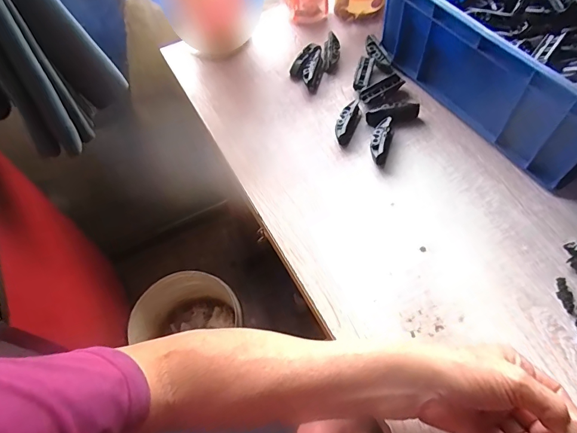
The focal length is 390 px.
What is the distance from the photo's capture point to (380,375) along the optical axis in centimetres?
31.6

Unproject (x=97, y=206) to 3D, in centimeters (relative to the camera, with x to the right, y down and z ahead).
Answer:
(-55.8, -2.9, 114.7)

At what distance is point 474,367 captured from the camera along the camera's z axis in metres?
0.295

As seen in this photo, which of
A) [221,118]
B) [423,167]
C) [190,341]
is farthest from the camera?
[221,118]

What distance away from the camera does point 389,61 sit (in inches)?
22.69

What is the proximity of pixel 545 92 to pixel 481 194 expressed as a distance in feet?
0.418

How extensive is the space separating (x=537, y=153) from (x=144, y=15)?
0.832m

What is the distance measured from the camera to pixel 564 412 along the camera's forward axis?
0.923ft

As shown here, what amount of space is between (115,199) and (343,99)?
2.743 feet

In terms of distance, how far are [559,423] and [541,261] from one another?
19.1cm

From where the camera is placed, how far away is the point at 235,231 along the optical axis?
1.241m

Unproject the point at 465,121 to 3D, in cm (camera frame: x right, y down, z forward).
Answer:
(23.7, -12.7, 52.8)

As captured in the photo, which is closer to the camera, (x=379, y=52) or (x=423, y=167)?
(x=423, y=167)

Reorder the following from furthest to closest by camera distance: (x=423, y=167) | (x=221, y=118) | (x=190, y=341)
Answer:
(x=221, y=118)
(x=423, y=167)
(x=190, y=341)

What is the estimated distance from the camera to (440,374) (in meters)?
0.301

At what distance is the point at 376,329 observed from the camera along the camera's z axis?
39.5cm

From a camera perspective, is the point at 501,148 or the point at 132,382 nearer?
the point at 132,382

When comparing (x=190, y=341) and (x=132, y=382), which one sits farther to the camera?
(x=190, y=341)

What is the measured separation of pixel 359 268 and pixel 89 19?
76.4cm

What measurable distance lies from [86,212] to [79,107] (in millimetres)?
564

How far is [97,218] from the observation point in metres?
1.167

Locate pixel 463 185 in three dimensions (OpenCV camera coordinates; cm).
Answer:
(21.6, -3.9, 48.4)

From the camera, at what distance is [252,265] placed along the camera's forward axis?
1.259 meters
